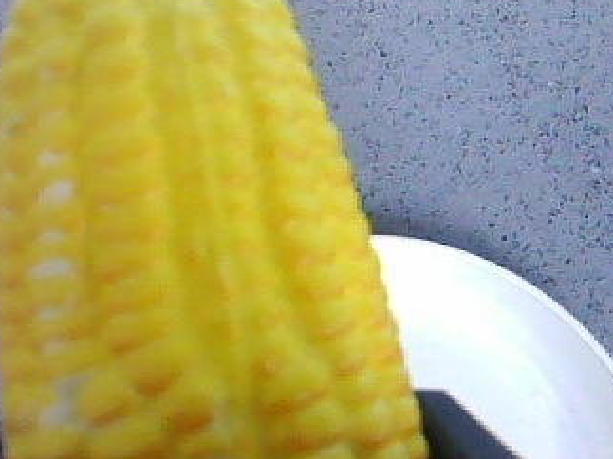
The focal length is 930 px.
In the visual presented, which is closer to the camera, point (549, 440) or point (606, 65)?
point (549, 440)

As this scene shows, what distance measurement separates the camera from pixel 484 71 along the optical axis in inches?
15.74

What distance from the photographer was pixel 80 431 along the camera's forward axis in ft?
0.279

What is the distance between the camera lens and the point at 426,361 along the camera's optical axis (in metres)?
0.358

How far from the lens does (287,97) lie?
0.316ft

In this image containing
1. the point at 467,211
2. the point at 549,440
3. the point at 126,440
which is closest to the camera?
the point at 126,440

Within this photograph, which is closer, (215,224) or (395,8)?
(215,224)

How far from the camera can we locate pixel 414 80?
39.6 centimetres

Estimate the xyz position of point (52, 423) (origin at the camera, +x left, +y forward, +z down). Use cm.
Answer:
(2.4, 8.6, 1.8)

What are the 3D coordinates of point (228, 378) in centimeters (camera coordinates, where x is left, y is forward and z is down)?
(0.7, 8.5, 1.4)

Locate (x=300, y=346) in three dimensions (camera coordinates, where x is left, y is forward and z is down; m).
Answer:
(0.001, 0.089, 0.011)

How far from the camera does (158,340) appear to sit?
0.278 ft

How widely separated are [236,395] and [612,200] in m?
0.331

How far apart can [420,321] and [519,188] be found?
7.2cm

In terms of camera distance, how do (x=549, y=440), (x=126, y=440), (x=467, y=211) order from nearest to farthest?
(x=126, y=440) < (x=549, y=440) < (x=467, y=211)

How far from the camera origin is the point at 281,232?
0.298 feet

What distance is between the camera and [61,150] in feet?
0.290

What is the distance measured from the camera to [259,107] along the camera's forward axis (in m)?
0.093

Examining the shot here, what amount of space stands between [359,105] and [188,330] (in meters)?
0.313

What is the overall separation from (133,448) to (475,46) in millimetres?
344

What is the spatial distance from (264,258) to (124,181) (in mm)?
15

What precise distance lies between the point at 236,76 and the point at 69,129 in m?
0.017

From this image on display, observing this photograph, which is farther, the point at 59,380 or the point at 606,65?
the point at 606,65
